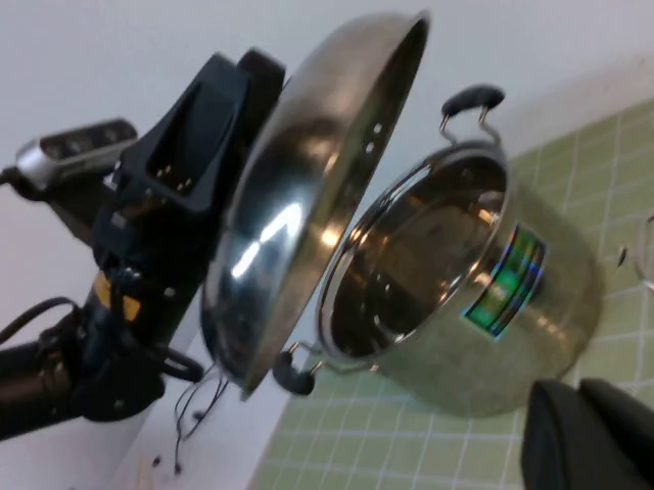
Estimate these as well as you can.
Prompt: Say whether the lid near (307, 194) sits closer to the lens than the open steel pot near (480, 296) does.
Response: yes

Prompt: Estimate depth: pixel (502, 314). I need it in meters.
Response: 0.430 meters

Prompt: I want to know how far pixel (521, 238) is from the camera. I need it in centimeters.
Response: 42.9 centimeters

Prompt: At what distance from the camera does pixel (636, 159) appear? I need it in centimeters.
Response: 54.3 centimeters

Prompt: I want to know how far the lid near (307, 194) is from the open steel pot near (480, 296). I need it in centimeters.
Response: 21.9 centimeters

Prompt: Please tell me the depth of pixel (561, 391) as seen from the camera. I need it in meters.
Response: 0.109 meters

